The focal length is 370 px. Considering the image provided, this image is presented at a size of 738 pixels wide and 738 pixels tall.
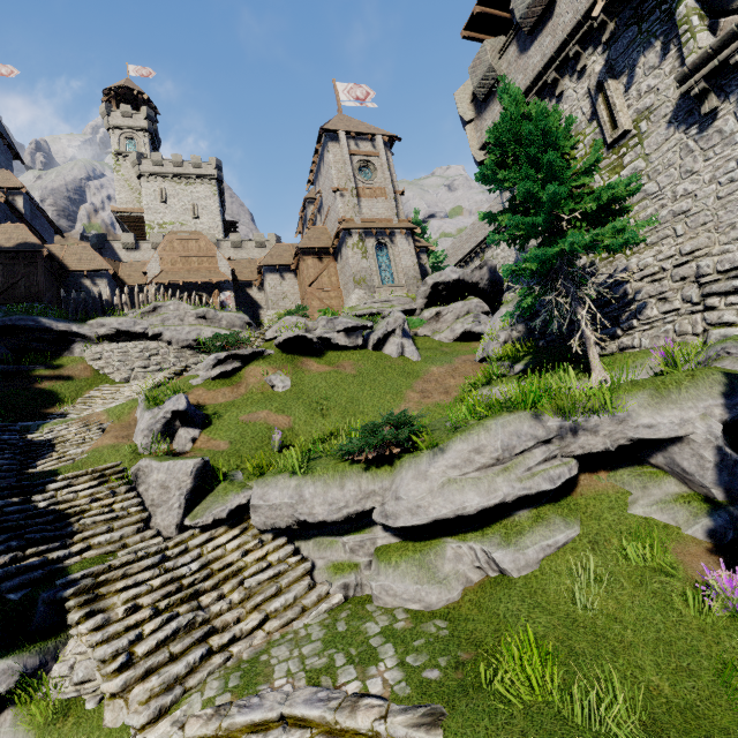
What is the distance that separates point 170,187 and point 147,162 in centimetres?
430

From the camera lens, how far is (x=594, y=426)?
671cm

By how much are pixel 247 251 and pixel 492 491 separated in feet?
159

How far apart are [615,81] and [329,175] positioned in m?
23.7

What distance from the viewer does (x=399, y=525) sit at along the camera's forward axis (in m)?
7.09

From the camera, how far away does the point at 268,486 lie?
8938 mm

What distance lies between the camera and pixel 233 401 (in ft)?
48.6

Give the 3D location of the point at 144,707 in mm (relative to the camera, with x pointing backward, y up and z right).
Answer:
(-5254, -4819, -3193)

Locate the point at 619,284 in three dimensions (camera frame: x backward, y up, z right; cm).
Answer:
(-1238, 284, 841)

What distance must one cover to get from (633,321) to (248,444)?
13.2 m

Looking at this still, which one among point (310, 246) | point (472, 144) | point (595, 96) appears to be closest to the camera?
point (595, 96)

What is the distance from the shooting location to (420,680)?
4.78 meters

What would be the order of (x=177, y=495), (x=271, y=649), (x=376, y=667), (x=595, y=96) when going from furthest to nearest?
1. (x=595, y=96)
2. (x=177, y=495)
3. (x=271, y=649)
4. (x=376, y=667)

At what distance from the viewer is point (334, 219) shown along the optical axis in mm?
31562

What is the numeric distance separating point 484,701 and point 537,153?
39.8ft

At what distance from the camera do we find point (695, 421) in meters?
6.14

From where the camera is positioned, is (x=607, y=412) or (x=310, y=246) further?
(x=310, y=246)

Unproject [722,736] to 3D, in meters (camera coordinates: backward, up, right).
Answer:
(-3.51, -3.50, 3.36)

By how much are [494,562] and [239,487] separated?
6.42 metres

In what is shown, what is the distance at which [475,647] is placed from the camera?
5.23m

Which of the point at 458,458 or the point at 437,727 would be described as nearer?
the point at 437,727

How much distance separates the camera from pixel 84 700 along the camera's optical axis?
18.9 ft
